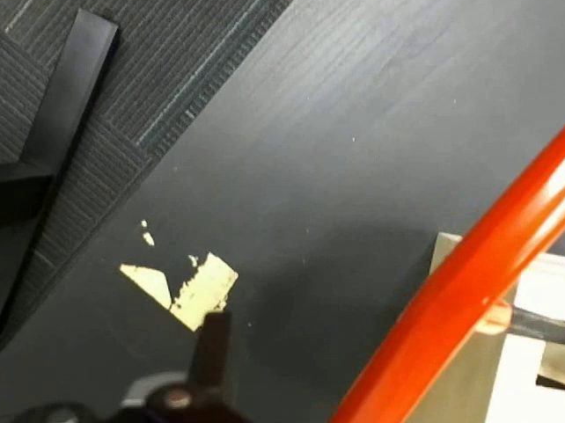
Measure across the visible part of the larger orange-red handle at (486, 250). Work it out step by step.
Physical size ≈ 1.9 cm
Edge pixels: (466, 233), (518, 279)
Size in the image = √((518 - 466)² + (279 - 233)²) = 69 px
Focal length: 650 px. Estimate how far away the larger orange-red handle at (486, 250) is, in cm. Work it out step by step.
Depth = focal length × physical size / size in the image = 650 × 1.9 / 69 = 17.9 cm
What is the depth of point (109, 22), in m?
1.046
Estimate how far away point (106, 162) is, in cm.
113.3
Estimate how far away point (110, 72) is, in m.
1.112
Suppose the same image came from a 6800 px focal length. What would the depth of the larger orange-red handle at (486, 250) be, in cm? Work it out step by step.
Depth = focal length × physical size / size in the image = 6800 × 1.9 / 69 = 187.2 cm
